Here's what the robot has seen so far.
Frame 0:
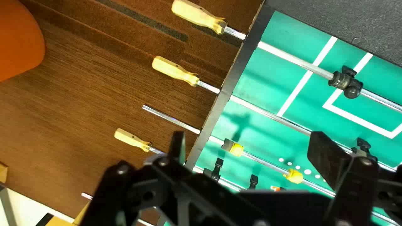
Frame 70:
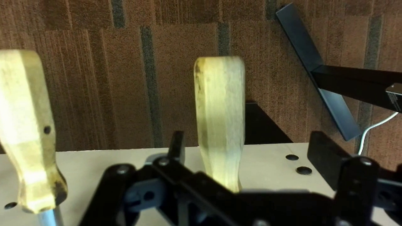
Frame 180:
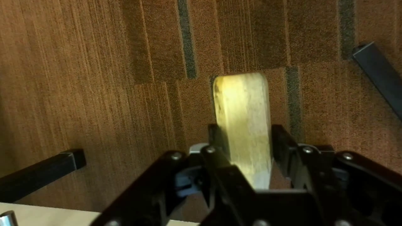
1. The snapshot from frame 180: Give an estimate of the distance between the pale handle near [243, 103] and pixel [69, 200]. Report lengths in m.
1.75 meters
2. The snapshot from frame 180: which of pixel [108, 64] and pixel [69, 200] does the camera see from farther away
pixel [69, 200]
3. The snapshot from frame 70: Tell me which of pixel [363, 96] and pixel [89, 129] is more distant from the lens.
pixel [89, 129]
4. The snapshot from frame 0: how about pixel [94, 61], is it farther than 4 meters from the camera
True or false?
false
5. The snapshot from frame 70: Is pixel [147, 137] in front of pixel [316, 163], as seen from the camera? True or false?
false
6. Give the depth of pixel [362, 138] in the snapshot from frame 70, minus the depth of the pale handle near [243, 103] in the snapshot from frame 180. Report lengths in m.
0.89 meters
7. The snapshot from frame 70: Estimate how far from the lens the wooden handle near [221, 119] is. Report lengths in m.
0.16 meters
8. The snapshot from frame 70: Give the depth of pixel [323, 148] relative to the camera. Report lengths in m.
0.14 meters
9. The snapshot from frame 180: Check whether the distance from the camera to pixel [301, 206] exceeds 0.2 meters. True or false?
false
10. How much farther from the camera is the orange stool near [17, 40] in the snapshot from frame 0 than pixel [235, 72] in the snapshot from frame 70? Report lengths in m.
1.32 meters
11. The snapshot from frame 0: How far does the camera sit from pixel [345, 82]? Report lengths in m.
0.56 meters
